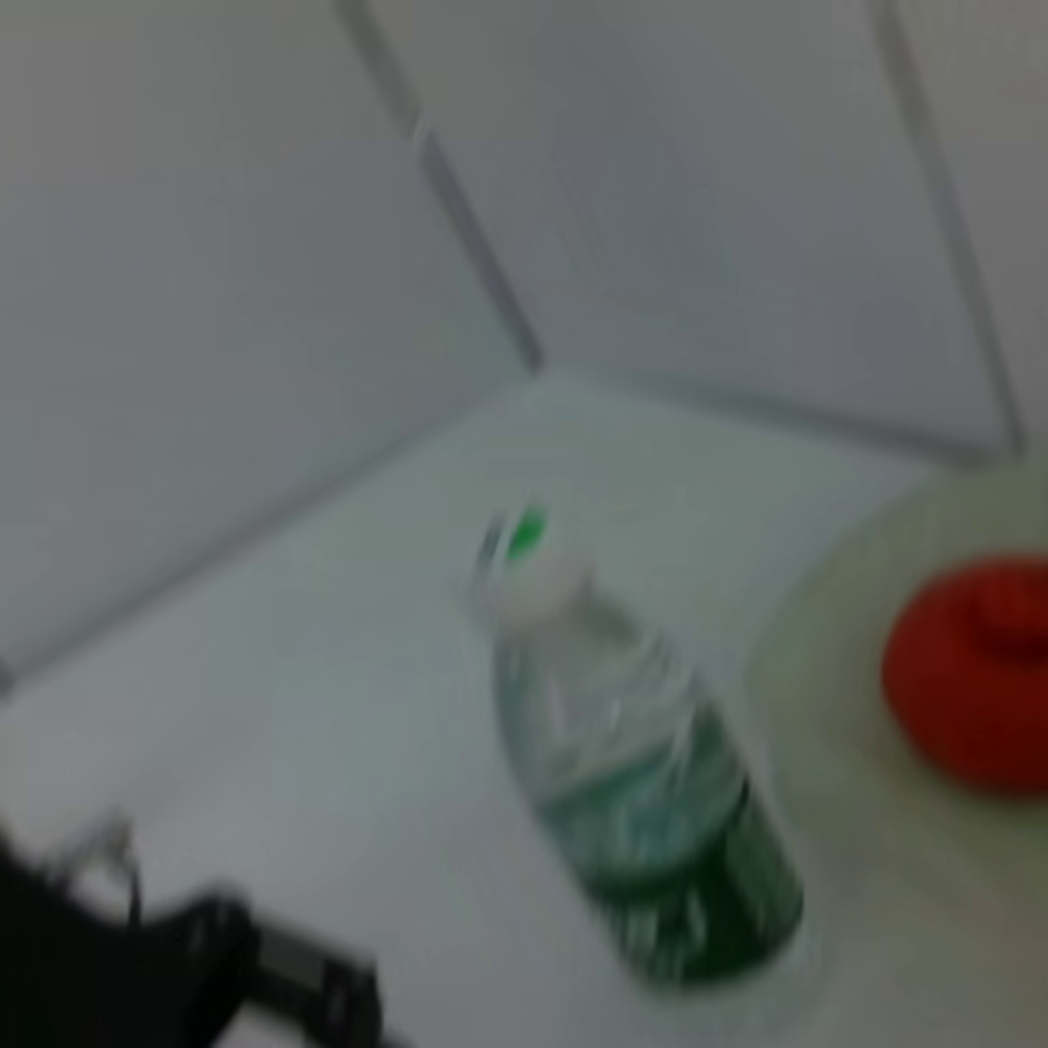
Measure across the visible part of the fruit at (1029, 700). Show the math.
Actual size ~ 7.6 cm
Edges: (1029, 553), (1029, 798)
Size in pixels = 798 - 553 = 245 px
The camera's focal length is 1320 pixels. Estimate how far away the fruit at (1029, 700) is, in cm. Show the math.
Depth = focal length * actual size / size in pixels = 1320 * 7.6 / 245 = 40.9 cm
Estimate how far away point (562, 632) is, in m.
0.32
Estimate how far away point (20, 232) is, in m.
0.74
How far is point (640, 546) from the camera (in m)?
0.64
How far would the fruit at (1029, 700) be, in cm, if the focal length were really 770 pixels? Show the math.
Depth = focal length * actual size / size in pixels = 770 * 7.6 / 245 = 23.9 cm
